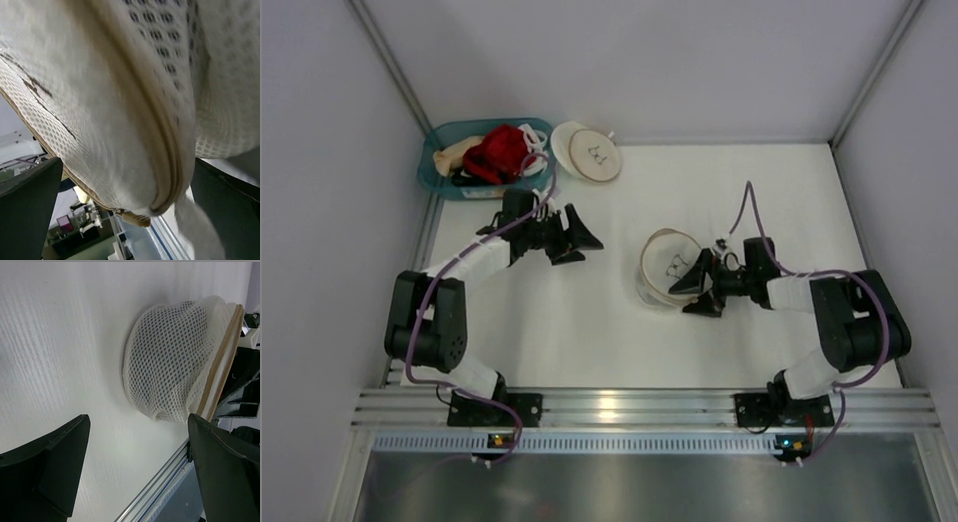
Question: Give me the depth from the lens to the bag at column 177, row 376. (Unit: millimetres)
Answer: 232

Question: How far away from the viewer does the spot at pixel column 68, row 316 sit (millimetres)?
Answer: 204

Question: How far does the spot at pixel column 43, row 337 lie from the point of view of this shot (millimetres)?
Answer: 190

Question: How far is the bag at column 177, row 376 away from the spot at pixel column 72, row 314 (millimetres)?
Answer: 125

